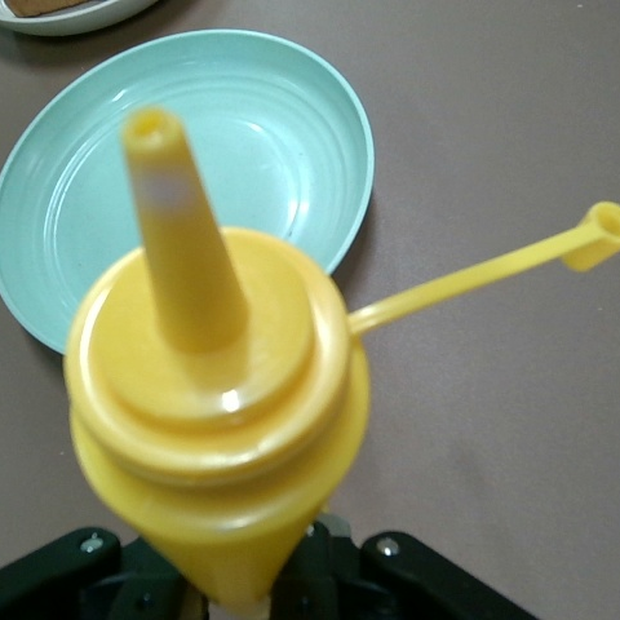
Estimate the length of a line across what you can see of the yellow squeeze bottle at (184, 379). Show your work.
Physical span: about 4.5 cm
Endpoints: (86, 474), (310, 260)
Span in the image = sqrt((310 - 86)^2 + (474 - 260)^2) = 310 px
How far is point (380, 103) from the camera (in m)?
0.27
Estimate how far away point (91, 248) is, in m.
0.26
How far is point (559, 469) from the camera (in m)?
0.19
